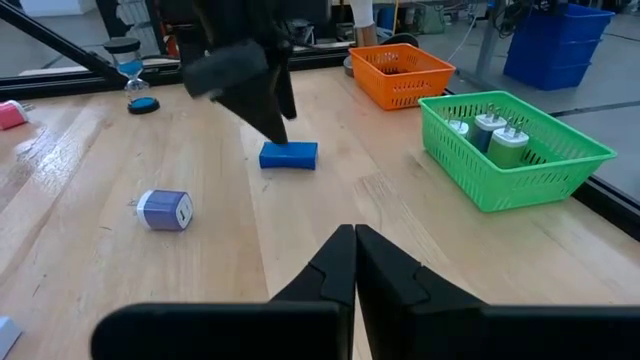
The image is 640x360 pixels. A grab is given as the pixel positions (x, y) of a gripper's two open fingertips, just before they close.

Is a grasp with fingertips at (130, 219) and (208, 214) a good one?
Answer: Yes

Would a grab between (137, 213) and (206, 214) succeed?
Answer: Yes

